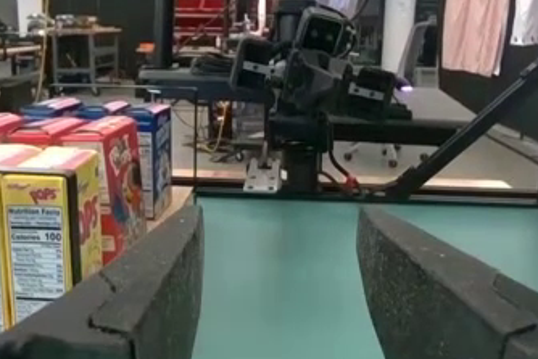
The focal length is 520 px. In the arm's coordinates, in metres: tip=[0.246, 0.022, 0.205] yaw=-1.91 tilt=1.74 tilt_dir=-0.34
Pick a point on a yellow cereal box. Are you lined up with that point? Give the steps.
Yellow cereal box: pixel (53, 221)
Going straight down, the gripper lands: below the picture
Gap right in the picture ≈ -0.125 m
Gap up in the picture ≈ 0.211 m
Picture right, in the arm's axes = (cos(yaw), sin(yaw)) = (cos(-1.91), sin(-1.91)) = (-0.333, -0.943)
Picture up, in the arm's axes = (-sin(yaw), cos(yaw)) = (0.943, -0.333)
Move = gap right × picture right + gap up × picture up = -0.125 × (-0.333, -0.943) + 0.211 × (0.943, -0.333) = (0.241, 0.048) m
New position = tip + move = (0.246, 0.022) + (0.241, 0.048) = (0.487, 0.070) m
Distance to move = √(0.241² + 0.048²) = 0.246 m
Lined up (within 0.02 m)? 0.246 ≥ 0.02, so no
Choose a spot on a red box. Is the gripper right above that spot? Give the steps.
Red box: pixel (107, 134)
Going straight down, the gripper lands: below the picture
Gap right in the picture ≈ -0.122 m
Gap up in the picture ≈ 0.339 m
Picture right, in the arm's axes = (cos(yaw), sin(yaw)) = (cos(-1.91), sin(-1.91)) = (-0.333, -0.943)
Picture up, in the arm's axes = (-sin(yaw), cos(yaw)) = (0.943, -0.333)
Move = gap right × picture right + gap up × picture up = -0.122 × (-0.333, -0.943) + 0.339 × (0.943, -0.333) = (0.360, 0.002) m
New position = tip + move = (0.246, 0.022) + (0.360, 0.002) = (0.606, 0.024) m
Distance to move = √(0.360² + 0.002²) = 0.360 m
Lined up (within 0.02 m)? 0.360 ≥ 0.02, so no
